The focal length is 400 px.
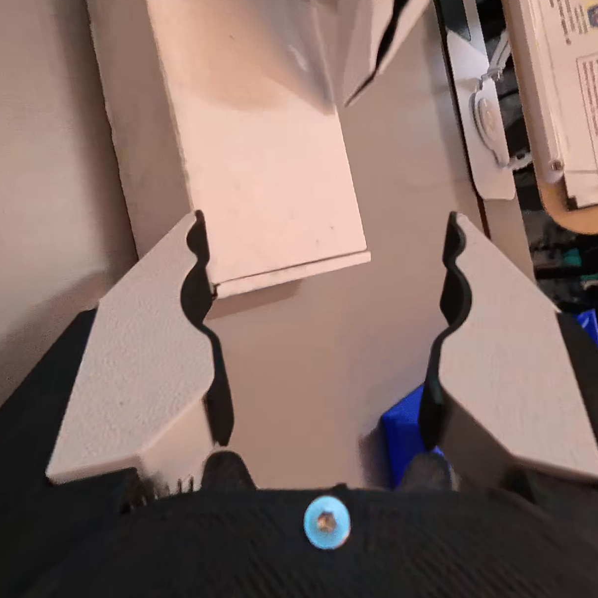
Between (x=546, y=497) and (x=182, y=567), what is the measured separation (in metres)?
0.049

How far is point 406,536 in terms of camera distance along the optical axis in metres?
0.052

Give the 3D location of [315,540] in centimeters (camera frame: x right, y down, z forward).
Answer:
(0.3, 2.9, 5.5)

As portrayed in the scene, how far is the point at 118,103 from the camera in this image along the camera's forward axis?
6.74 inches

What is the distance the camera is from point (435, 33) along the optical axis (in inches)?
17.43

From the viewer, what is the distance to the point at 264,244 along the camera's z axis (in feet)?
0.566

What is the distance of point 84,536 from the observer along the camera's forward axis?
0.192 feet

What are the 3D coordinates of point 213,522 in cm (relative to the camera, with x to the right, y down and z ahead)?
(-1.0, 2.7, 5.5)

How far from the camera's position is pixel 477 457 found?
0.226ft

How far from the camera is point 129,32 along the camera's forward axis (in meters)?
0.154

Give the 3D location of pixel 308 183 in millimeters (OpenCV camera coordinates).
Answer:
(6, -60, 192)

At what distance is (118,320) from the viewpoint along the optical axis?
0.089m

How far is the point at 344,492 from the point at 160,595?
23mm

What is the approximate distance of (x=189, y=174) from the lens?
0.493ft
